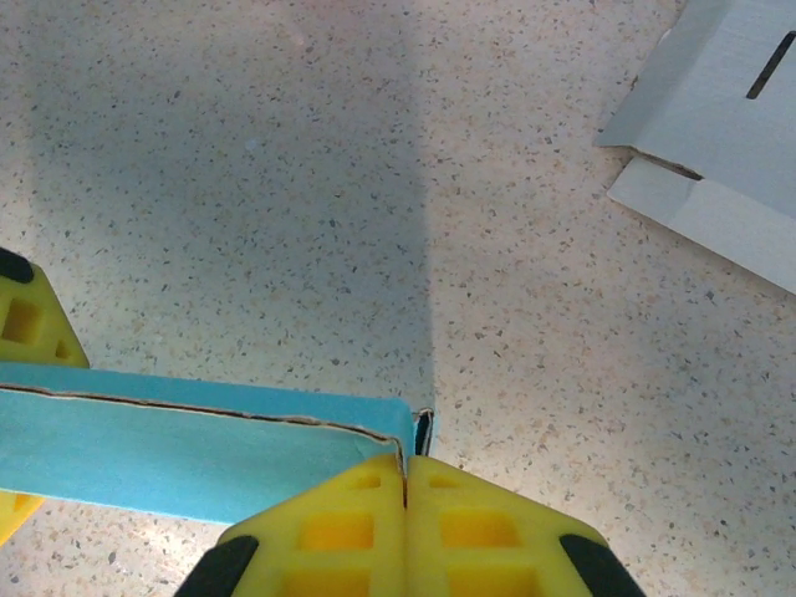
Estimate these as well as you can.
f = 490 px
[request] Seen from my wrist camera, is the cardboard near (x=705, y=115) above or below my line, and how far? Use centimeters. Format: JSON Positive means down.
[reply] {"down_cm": -5.1}
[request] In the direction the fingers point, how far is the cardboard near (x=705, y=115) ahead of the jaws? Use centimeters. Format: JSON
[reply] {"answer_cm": 17.8}
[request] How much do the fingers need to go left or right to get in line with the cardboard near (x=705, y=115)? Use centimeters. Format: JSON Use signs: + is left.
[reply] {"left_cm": -14.3}
